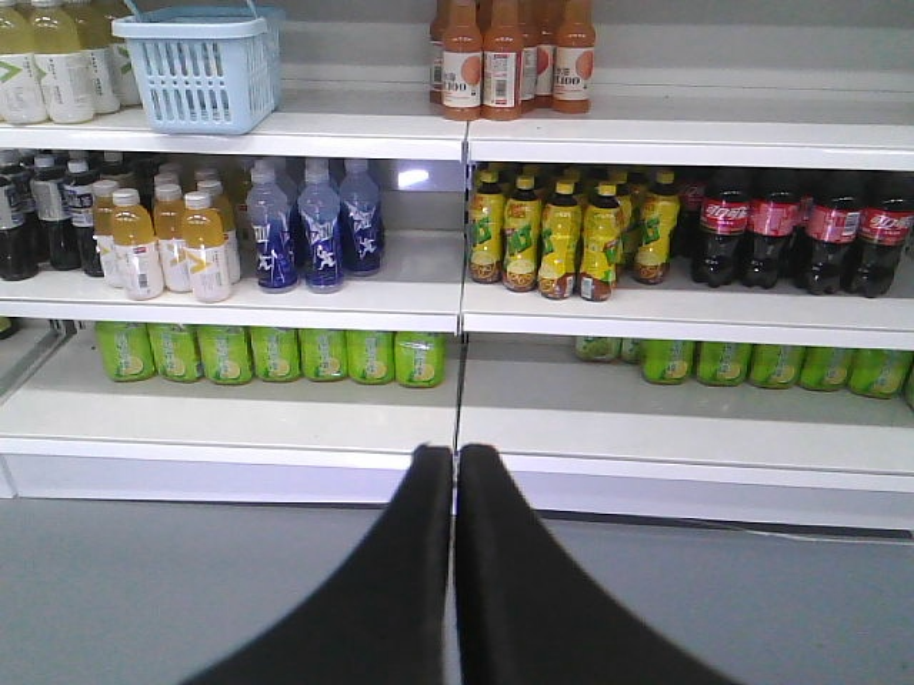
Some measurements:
I'm wondering whether the yellow-and-green labelled bottles @ <556, 236> is less wide than 3 centimetres.
A) No
B) Yes

A)

How far from the camera would you say the pale blue slotted plastic basket is?
A) 31.1 centimetres
B) 55.7 centimetres
C) 99.5 centimetres

C)

Using depth, how far is the pale blue slotted plastic basket from the yellow-and-green labelled bottles @ <556, 236>?
A) 59.2 centimetres
B) 99.5 centimetres

A)

The yellow-and-green labelled bottles @ <556, 236>, length end to end?
A) 20.7 centimetres
B) 12.5 centimetres

A)

Find the depth of the yellow-and-green labelled bottles @ <556, 236>.
A) 248.6 centimetres
B) 118.8 centimetres

B)

